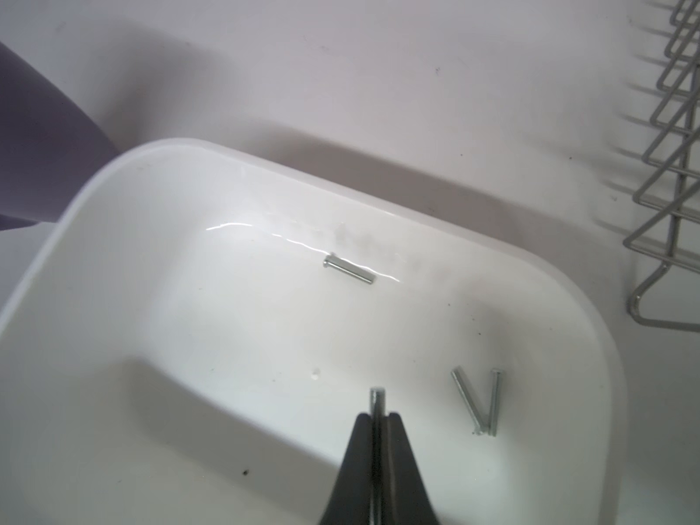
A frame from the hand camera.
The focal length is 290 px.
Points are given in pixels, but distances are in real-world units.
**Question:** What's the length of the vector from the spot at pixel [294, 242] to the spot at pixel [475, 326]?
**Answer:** My estimate is 0.122 m.

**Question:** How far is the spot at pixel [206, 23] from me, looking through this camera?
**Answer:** Somewhere near 0.260 m.

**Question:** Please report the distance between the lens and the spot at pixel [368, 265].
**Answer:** Approximately 0.184 m.

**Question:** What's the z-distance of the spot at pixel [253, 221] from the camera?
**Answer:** Approximately 0.198 m.

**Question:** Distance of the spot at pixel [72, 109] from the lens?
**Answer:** 0.185 m or so.

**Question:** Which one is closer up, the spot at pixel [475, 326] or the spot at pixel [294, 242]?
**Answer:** The spot at pixel [475, 326], by the look of it.

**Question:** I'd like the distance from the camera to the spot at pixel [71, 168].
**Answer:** Its depth is about 0.170 m.

